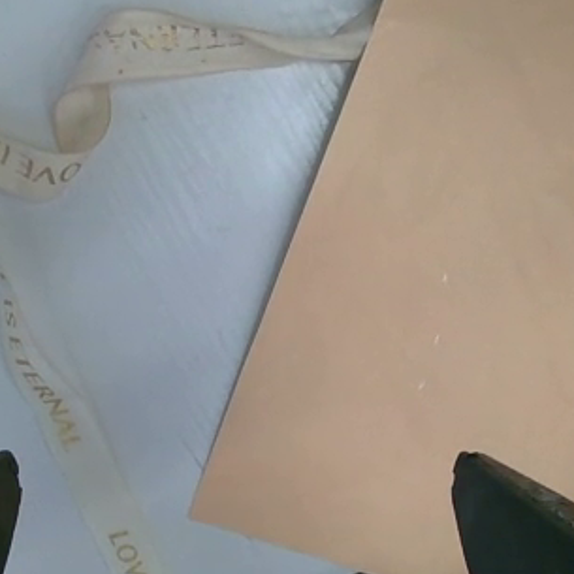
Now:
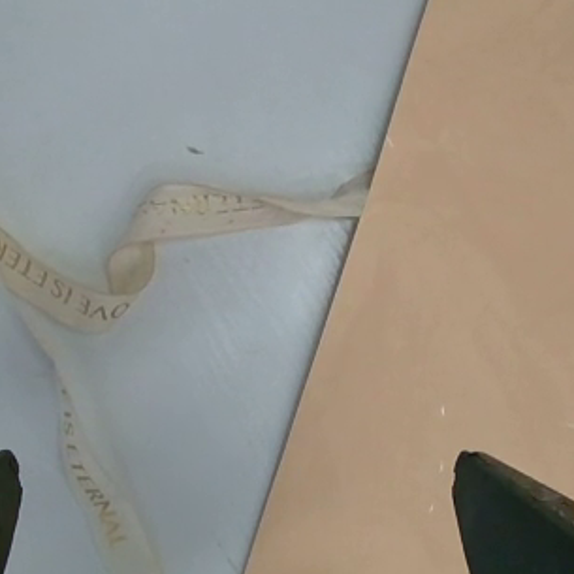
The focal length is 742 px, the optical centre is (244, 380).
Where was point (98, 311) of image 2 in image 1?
[44, 173]
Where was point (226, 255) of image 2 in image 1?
[194, 107]
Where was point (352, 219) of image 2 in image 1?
[350, 62]
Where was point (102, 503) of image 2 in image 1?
[53, 399]
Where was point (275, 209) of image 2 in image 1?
[255, 51]
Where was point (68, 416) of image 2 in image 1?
[9, 302]
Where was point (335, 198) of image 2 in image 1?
[331, 37]
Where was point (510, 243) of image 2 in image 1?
[531, 102]
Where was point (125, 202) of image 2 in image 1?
[68, 37]
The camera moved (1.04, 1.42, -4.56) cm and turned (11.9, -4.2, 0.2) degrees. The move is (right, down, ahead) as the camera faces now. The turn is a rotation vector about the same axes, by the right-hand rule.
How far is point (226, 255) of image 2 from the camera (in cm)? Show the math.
In image 1: (194, 107)
Lens distortion: small
Corrected for the turn = (194, 107) rotated by (-11.9, 4.2, -0.2) degrees = (249, 272)
Parallax in x = 249 - 226 = 23 px
Pixels from centre = 249 - 244 = 5 px
Depth = (focal length · move right - pixels from centre · move ahead) / parallax = (742 · 1.04 - 5 · (-4.56)) / 23 = (771.68 - (-22.8)) / 23 = 794.48 / 23 = 34.5 cm
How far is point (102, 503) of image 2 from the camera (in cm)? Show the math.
In image 1: (53, 399)
Lens distortion: small
Corrected for the turn = (53, 399) rotated by (-11.9, 4.2, -0.2) degrees = (106, 555)
Parallax in y = 555 - 503 = 52 px
Pixels from centre = 555 - 380 = 175 px
Depth = (focal length · move down - pixels from centre · move ahead) / parallax = (742 · 1.42 - 175 · (-4.56)) / 52 = (1053.64 - (-798)) / 52 = 1851.64 / 52 = 35.6 cm
